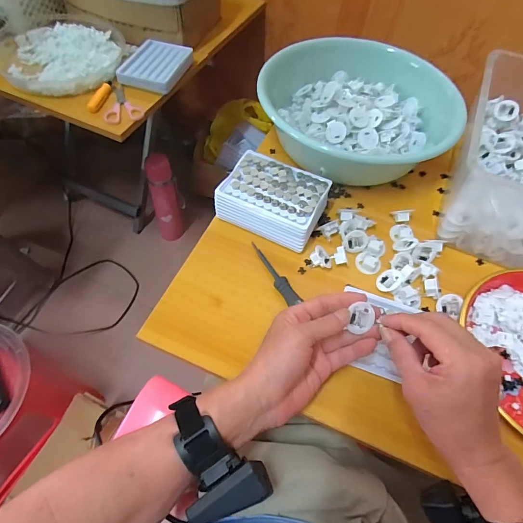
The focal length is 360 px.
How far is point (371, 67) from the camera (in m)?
0.530
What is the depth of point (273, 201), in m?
0.465
